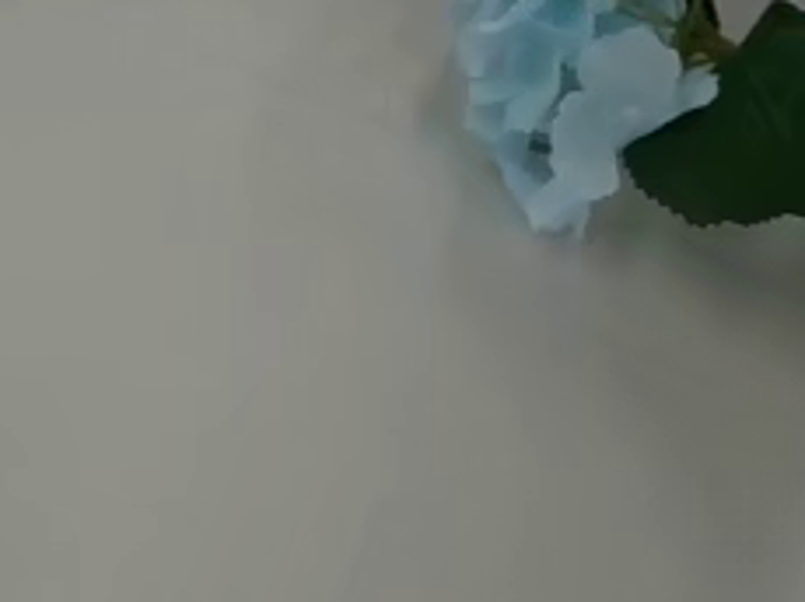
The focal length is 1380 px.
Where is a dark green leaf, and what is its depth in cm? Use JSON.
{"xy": [785, 113], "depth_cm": 40.4}
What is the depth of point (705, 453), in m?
0.44
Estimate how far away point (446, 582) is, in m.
0.41
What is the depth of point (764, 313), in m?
0.47
